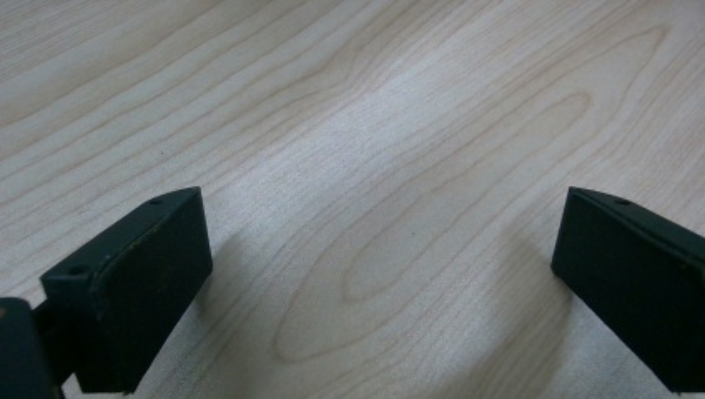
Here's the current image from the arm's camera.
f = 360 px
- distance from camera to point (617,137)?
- It's about 13.4 cm away.
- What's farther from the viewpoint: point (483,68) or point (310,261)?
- Farther: point (483,68)
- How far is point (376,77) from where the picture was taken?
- The depth is 14.5 cm.
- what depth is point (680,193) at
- That's 12.3 cm.
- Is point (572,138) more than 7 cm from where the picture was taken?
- Yep.
